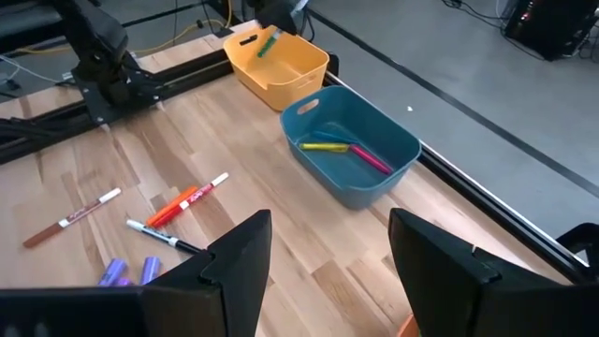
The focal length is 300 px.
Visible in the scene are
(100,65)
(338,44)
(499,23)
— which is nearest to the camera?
(100,65)

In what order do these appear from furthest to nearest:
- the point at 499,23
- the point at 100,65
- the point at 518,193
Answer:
the point at 499,23
the point at 518,193
the point at 100,65

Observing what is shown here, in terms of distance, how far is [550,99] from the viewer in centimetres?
207.6

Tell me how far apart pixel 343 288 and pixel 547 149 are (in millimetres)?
1992

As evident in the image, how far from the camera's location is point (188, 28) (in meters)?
2.552

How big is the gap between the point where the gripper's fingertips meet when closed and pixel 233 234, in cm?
4.0

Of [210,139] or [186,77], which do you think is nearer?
[210,139]

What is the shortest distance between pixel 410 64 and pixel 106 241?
2.371m

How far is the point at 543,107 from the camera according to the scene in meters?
2.028

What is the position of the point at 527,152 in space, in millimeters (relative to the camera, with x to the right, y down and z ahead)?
(1319, -103, 1779)

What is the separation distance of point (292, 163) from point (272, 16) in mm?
232

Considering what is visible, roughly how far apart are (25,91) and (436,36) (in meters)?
3.148

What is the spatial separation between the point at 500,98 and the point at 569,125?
1.413ft

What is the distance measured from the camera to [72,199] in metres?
0.481

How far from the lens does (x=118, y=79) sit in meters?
0.555

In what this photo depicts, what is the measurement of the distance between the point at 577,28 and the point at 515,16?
17.83 inches

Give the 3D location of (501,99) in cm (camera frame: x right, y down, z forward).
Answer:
(135.6, -48.2, 207.5)

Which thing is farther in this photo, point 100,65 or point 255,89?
point 255,89

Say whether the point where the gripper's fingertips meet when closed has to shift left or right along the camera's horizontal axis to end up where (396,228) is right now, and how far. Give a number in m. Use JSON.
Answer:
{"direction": "right", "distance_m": 0.019}

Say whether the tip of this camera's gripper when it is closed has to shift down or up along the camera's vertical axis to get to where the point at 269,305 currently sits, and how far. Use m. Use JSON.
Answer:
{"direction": "down", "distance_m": 0.156}

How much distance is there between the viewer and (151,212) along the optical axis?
46.8cm

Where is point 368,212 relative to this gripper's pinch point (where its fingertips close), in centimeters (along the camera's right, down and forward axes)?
(8.8, 4.9, 36.1)

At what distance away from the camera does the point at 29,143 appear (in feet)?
1.750

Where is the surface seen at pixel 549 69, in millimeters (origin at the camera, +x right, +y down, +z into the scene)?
(1872, -762, 2291)

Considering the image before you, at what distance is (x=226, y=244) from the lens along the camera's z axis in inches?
3.04

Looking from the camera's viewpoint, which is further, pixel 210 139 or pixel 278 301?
pixel 210 139

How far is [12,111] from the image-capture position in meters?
0.605
